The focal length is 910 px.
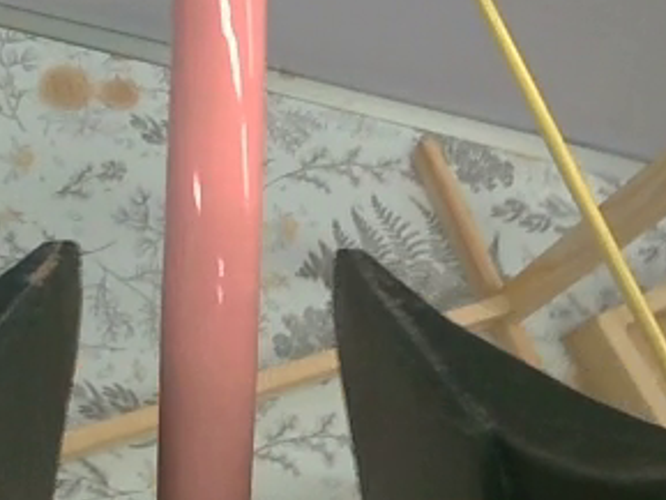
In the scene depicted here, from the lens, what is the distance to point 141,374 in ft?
1.918

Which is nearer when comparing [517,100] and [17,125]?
[17,125]

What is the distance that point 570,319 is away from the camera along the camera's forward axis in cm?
67.9

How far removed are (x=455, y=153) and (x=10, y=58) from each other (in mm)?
348

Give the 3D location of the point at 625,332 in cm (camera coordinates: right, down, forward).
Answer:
(18.9, 5.2, 62.8)

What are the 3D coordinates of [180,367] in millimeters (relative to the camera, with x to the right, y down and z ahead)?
(-19, 14, 112)

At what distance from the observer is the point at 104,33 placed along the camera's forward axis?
676 millimetres

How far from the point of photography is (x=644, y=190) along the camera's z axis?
0.488 meters

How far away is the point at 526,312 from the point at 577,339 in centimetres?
5.6

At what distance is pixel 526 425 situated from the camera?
0.080 meters

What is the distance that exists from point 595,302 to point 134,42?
39.3cm

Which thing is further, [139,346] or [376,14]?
[376,14]

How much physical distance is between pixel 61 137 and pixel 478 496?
610mm

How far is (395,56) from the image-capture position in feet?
2.273

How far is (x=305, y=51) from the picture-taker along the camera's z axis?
70.0 cm

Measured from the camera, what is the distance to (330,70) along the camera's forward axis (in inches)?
28.14

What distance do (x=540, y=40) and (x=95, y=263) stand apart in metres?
0.353

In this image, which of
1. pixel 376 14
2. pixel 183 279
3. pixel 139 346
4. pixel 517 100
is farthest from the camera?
pixel 517 100

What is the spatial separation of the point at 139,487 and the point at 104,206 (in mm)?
190

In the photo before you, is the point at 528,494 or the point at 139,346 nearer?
the point at 528,494

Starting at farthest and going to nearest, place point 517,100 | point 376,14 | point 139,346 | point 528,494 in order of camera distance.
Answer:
point 517,100
point 376,14
point 139,346
point 528,494

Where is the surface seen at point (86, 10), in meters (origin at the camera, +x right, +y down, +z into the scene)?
(-0.192, -0.187, 0.677)

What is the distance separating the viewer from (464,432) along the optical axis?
7.9cm
